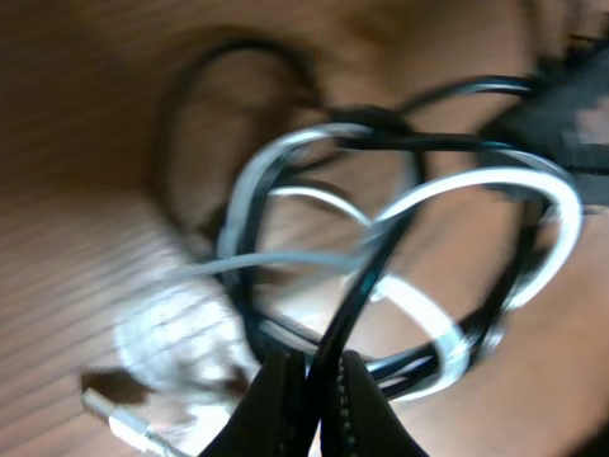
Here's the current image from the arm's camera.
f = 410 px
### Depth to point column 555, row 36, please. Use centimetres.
19.3 cm

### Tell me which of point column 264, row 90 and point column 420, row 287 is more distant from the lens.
point column 420, row 287

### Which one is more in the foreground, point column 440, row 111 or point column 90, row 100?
point column 90, row 100

